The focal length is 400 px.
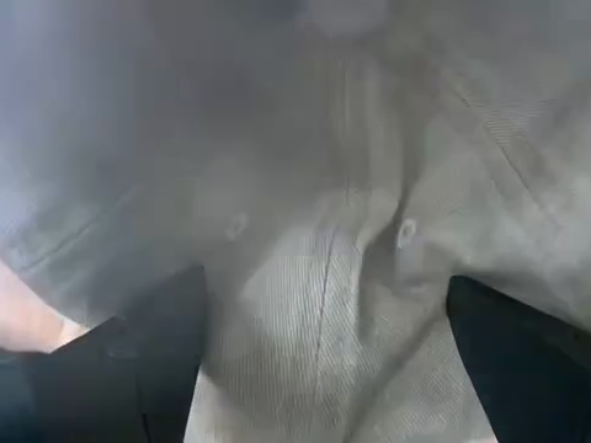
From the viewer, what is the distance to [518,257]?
0.113 m

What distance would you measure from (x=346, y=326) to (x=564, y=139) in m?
0.079

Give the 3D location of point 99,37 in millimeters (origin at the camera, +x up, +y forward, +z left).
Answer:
(48, 105, 51)

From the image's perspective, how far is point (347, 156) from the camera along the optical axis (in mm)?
111

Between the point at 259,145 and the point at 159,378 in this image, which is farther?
the point at 259,145

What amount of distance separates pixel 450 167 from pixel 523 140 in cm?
2.1

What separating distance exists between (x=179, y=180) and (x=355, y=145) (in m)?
0.052

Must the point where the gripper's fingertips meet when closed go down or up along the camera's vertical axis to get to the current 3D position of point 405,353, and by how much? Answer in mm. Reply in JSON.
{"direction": "down", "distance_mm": 20}

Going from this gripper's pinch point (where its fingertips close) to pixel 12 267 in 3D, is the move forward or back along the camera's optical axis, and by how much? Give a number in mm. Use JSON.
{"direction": "forward", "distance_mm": 36}

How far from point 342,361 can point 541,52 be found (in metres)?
0.100

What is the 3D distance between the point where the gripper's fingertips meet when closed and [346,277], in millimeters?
7

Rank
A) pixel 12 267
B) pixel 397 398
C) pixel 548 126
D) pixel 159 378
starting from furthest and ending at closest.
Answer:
pixel 12 267, pixel 397 398, pixel 548 126, pixel 159 378

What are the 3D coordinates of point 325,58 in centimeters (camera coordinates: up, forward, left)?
(4.2, 10.2, -0.8)

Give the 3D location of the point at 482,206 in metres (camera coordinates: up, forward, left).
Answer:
(0.004, 0.110, -0.053)

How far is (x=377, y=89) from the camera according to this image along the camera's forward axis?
0.342 ft

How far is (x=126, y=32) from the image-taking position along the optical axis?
0.104m

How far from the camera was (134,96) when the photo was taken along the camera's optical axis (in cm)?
11.1

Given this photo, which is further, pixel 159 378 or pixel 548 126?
pixel 548 126

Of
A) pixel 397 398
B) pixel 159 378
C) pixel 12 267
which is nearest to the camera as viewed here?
pixel 159 378

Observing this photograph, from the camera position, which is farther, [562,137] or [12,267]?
[12,267]

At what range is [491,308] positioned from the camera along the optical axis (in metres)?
0.086

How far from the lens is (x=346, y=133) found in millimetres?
109

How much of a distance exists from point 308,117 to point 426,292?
0.061 metres

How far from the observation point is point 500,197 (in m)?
0.110

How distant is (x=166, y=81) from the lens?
10.8cm

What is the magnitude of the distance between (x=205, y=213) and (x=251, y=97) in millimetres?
37

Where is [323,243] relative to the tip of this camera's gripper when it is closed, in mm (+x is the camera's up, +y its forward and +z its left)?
(14, 7, 8)
